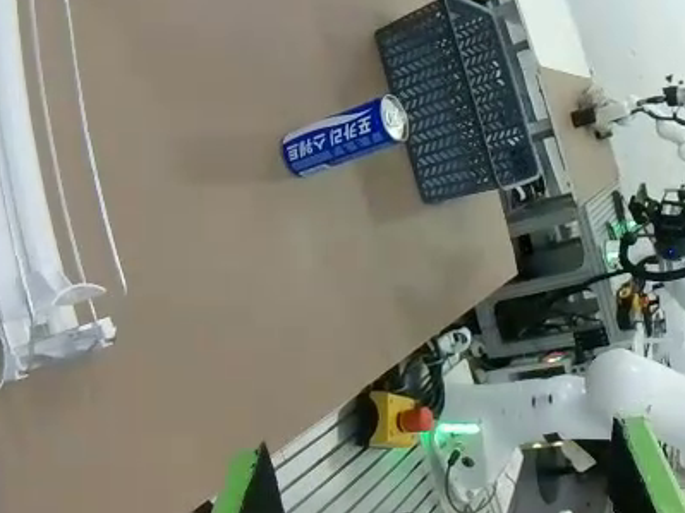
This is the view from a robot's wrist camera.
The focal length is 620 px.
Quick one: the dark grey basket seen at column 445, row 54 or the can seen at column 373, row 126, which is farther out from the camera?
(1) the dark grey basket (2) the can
1
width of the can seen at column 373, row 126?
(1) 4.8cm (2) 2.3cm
1
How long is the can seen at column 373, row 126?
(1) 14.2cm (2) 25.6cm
1
